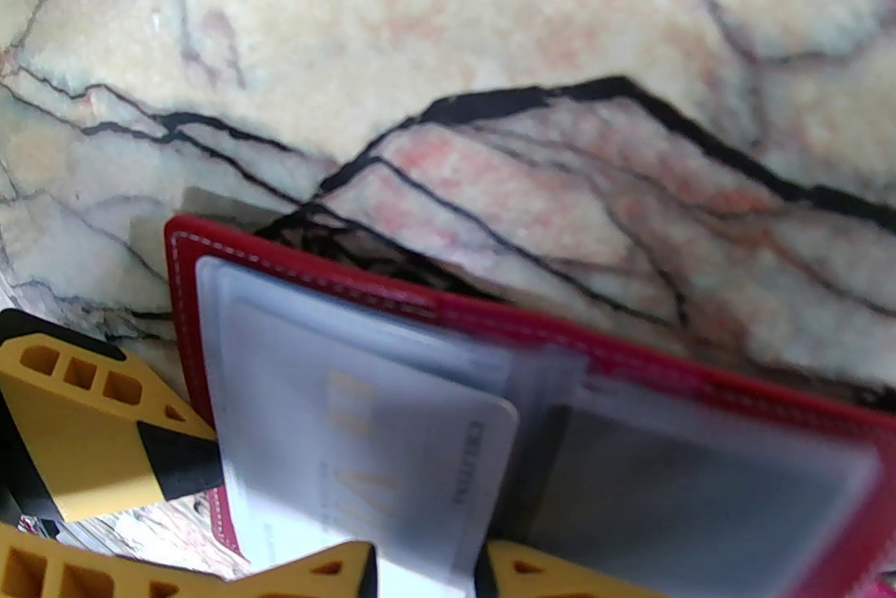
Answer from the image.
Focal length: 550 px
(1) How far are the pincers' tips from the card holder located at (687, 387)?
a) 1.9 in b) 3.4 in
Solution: a
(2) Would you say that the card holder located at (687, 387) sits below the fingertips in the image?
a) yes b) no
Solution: b
